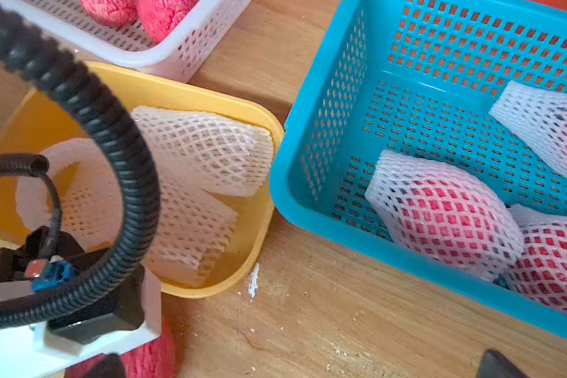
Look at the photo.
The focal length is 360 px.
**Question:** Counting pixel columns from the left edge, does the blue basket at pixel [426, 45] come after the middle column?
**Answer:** yes

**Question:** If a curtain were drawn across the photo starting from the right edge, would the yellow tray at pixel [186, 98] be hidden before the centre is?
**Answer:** no

